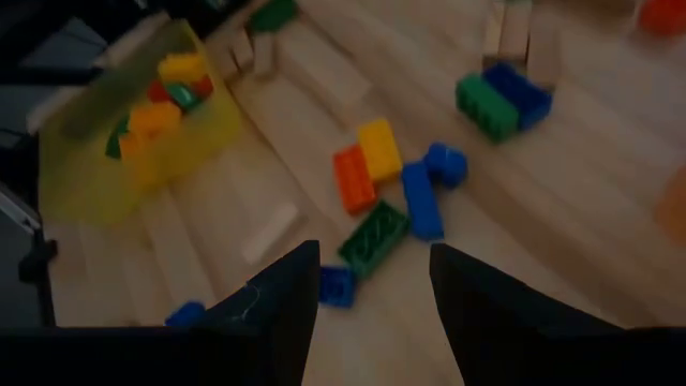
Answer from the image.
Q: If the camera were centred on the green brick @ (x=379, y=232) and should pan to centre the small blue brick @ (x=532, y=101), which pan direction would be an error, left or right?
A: left
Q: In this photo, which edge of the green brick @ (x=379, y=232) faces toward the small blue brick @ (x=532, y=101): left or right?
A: right
